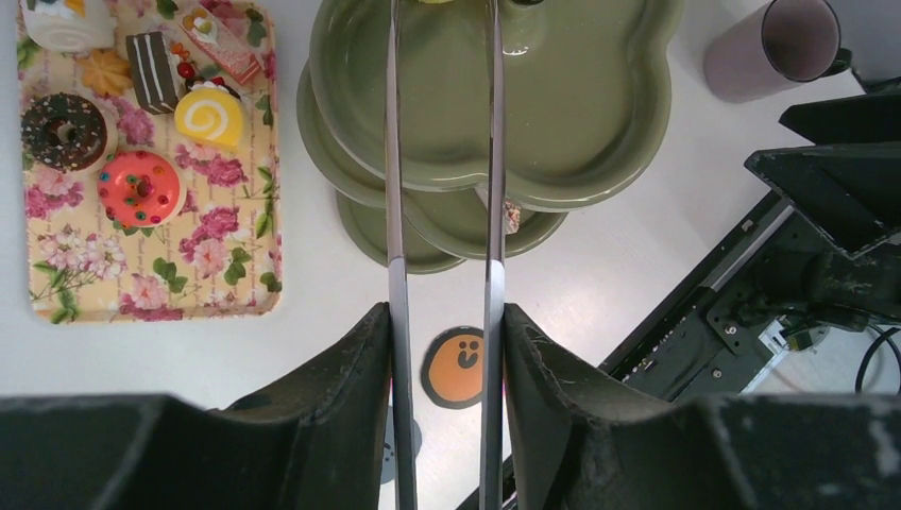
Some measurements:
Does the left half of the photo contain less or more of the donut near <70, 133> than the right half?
More

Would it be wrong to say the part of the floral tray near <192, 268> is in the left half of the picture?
No

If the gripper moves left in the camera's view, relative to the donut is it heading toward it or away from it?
Toward it

